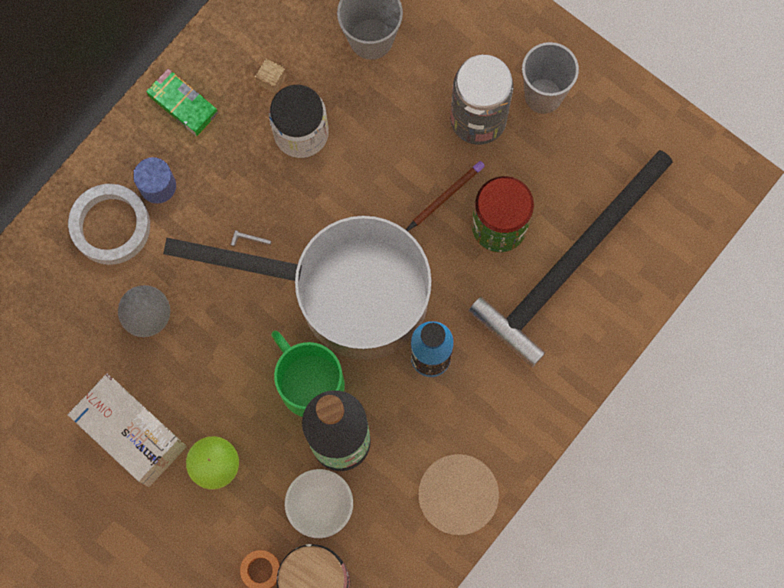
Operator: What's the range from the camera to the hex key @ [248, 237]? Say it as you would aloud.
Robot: two hundred two centimetres
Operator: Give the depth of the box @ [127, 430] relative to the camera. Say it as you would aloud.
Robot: one hundred eighty-nine centimetres
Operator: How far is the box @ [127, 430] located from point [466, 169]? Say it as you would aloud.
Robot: fifty-six centimetres
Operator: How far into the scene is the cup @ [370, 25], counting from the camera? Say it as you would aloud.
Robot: two hundred eight centimetres
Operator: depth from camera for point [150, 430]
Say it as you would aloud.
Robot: one hundred eighty-nine centimetres
